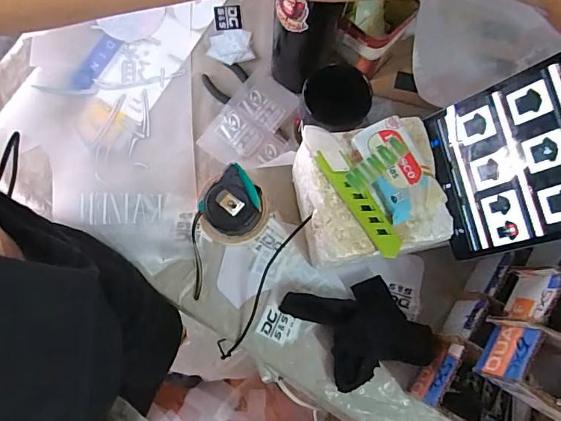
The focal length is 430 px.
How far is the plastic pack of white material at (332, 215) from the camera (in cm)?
49.7
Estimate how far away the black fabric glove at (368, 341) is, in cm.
51.4
